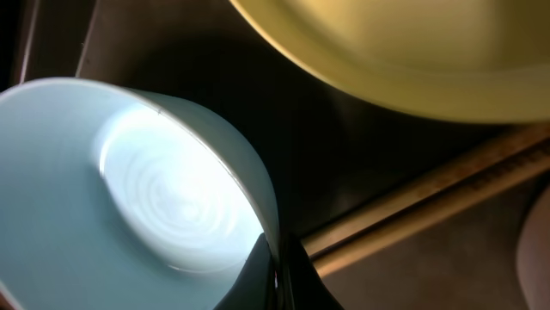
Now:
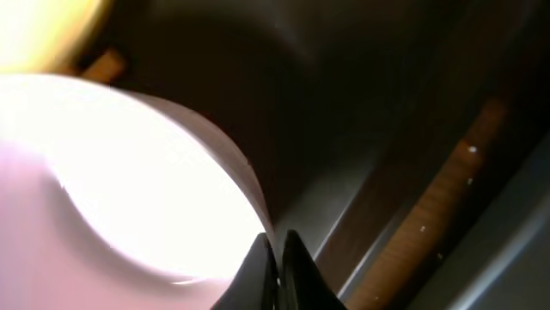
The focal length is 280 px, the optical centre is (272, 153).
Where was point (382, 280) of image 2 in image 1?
out of view
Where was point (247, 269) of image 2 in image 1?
on the gripper
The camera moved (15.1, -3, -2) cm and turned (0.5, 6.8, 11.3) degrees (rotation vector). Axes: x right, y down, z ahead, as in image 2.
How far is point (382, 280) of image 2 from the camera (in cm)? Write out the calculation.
Same point in image 1: out of view, so can't triangulate
Estimated depth ≈ 13.2 cm
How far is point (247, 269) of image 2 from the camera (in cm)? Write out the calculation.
Same point in image 1: it moves with the camera, so can't triangulate
Estimated depth ≈ 6.8 cm
